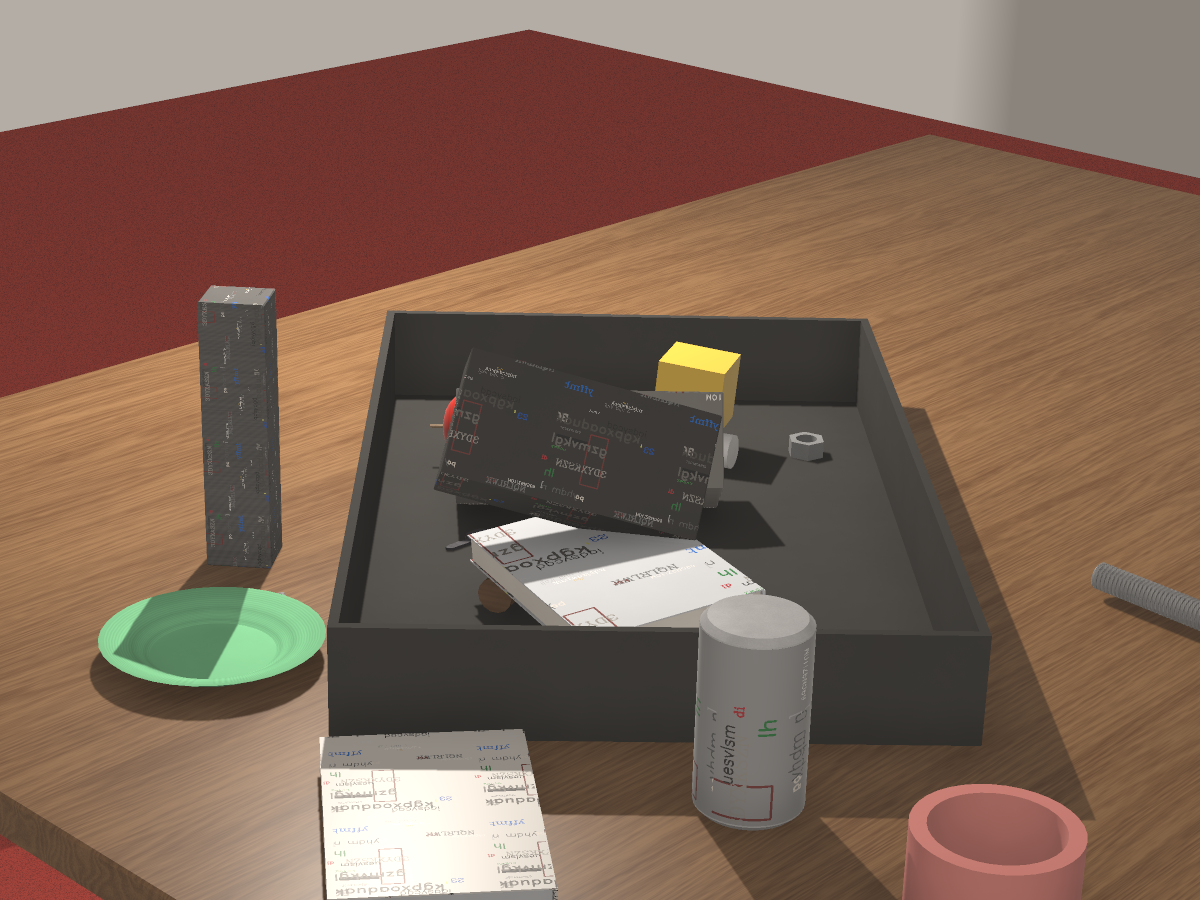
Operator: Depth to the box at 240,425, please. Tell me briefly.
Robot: 166 centimeters.
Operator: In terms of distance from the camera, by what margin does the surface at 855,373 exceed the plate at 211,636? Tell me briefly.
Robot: 44 centimeters.
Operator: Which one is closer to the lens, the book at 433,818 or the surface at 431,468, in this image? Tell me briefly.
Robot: Looks like the book at 433,818.
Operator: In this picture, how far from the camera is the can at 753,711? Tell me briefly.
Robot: The can at 753,711 sits about 135 centimeters away.
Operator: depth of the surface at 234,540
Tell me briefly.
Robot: 169 centimeters, roughly.
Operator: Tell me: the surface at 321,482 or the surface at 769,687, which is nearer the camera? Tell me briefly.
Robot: The surface at 769,687 is closer.
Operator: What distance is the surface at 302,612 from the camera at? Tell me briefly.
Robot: I'd say 160 centimeters.
